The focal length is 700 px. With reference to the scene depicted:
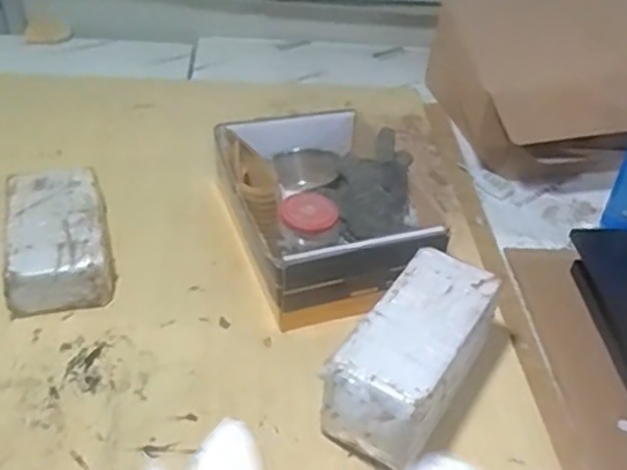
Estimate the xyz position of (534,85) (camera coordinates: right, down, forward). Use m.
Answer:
(0.320, -0.216, 1.000)

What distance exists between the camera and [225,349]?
2.562ft

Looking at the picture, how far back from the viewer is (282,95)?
4.171 feet

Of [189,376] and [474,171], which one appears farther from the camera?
[474,171]

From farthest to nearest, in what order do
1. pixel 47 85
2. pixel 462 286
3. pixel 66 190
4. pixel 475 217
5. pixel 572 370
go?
pixel 47 85 > pixel 475 217 > pixel 66 190 > pixel 572 370 > pixel 462 286

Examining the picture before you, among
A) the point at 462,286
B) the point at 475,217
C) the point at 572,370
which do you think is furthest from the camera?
the point at 475,217

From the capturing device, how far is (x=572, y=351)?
0.816m

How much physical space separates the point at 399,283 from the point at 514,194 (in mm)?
438

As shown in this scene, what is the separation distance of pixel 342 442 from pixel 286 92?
2.533 ft

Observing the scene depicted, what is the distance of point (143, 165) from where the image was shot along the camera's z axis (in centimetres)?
108.5

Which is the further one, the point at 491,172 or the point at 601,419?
the point at 491,172

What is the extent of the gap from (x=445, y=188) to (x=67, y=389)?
0.606 metres

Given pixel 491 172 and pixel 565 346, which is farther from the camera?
pixel 491 172

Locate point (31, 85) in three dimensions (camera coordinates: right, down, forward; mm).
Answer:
(-486, -257, 1250)

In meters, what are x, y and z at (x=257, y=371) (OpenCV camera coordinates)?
(-0.061, 0.149, 0.759)

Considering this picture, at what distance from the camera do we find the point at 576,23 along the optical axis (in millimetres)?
1060

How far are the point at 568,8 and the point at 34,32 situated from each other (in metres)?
0.980

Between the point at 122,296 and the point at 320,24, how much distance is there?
2.676 feet

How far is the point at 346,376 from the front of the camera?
627mm

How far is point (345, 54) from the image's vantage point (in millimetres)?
1439

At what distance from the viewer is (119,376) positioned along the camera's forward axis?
0.749 metres

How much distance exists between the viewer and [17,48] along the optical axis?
4.413 ft

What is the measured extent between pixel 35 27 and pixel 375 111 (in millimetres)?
695
